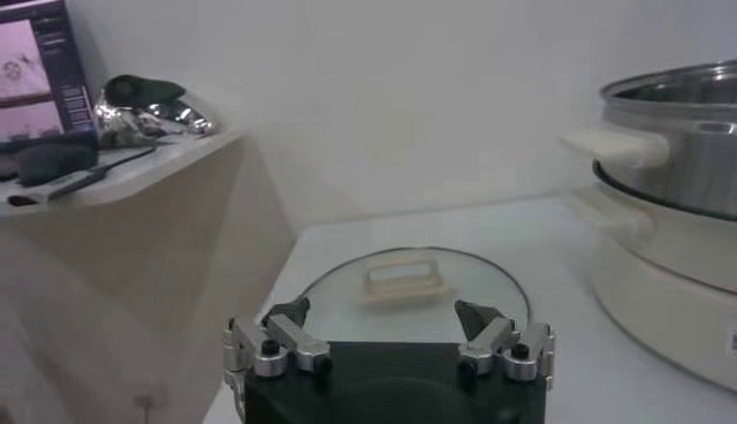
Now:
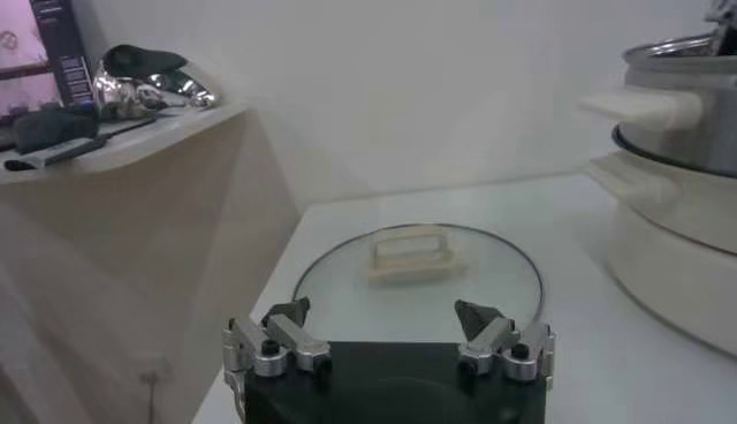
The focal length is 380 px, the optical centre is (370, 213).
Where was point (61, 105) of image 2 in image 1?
[62, 132]
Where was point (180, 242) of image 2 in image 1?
[177, 264]
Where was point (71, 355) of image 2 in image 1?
[66, 378]
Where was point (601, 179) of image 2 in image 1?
[582, 210]
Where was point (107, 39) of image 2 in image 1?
[108, 68]
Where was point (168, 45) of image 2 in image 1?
[166, 72]
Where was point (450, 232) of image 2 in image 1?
[441, 258]
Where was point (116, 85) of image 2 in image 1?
[116, 113]
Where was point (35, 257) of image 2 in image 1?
[32, 280]
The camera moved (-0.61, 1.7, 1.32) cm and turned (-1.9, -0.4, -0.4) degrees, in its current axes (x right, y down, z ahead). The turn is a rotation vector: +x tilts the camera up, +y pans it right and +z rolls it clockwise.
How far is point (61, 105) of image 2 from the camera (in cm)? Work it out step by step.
In image 1: (62, 132)
Lens distortion: small
Without the rotation = (62, 132) rotated by (1.9, 0.4, 0.4) degrees = (65, 117)
Shift in y = 117 - 105 = 12 px
Pixels from centre = 117 - 213 = -96 px
Depth = (focal length * move down - pixels from centre * move ahead) / shift = (380 * 1.7 - (-96) * 1.32) / 12 = (646 - (-126.72)) / 12 = 772.72 / 12 = 64.4 cm
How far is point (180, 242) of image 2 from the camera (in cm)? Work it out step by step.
In image 1: (177, 264)
Lens distortion: small
Without the rotation = (177, 264) rotated by (1.9, 0.4, 0.4) degrees = (181, 250)
Shift in y = 250 - 242 = 8 px, too small to triangulate
Estimated depth ≈ 79.0 cm
